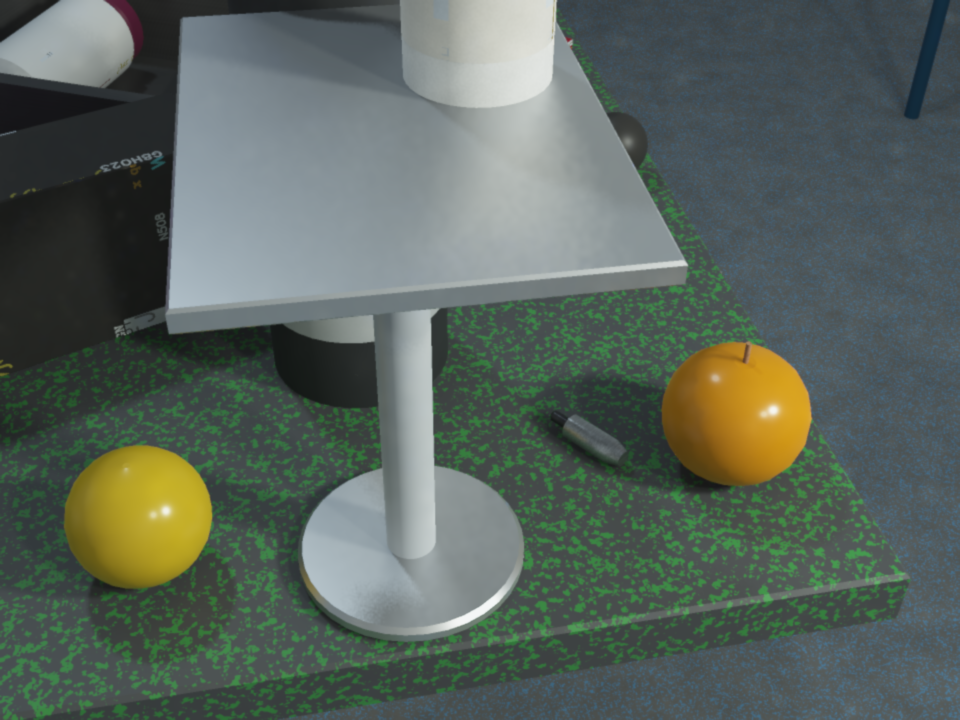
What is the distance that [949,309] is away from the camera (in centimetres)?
178.6

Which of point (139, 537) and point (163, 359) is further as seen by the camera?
point (163, 359)

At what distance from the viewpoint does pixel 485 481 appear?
531 mm

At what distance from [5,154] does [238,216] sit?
0.295 metres

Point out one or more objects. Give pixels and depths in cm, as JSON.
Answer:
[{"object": "plug", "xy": [591, 438], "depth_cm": 53.8}, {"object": "ball", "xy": [137, 517], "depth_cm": 44.7}]

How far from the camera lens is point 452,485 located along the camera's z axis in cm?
51.8

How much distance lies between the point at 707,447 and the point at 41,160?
337 mm

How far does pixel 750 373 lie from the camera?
1.637 feet

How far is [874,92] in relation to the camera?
233.9cm

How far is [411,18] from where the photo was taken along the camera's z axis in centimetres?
36.9

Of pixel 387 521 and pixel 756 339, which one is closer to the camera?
pixel 387 521

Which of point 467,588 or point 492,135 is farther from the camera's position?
point 467,588

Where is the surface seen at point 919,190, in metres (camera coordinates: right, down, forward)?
(0.762, -0.294, 2.053)

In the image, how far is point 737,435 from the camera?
1.615ft

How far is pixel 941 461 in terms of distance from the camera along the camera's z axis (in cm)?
153.1

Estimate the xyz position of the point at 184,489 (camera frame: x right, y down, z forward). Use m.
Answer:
(-0.115, 0.050, 0.460)

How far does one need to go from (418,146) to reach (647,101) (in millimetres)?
2023

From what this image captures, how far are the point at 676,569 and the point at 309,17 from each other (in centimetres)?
26.3
